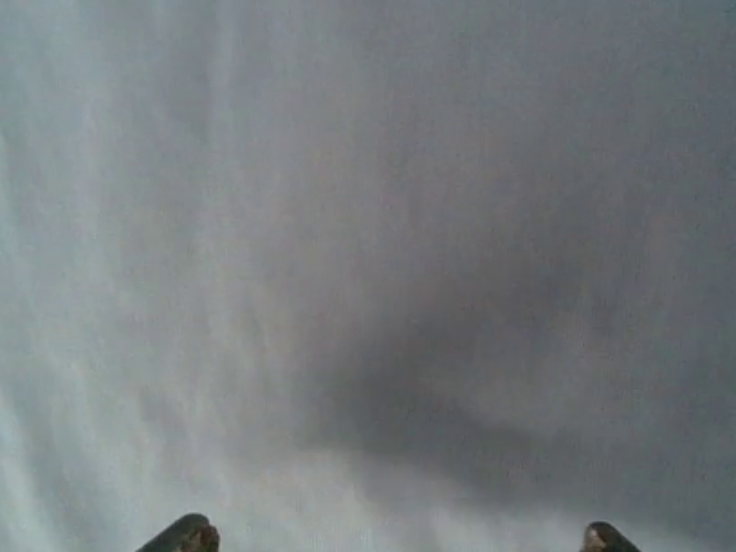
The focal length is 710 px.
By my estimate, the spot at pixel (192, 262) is 119 mm from the camera.
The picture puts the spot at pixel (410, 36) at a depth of 104 mm.
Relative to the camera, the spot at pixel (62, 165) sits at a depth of 122 mm.
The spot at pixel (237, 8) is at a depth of 110 mm.
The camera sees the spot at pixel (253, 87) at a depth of 111 mm.
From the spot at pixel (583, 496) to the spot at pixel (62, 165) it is 102 mm.
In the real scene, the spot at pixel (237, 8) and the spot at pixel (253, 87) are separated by 12 mm, point to point.
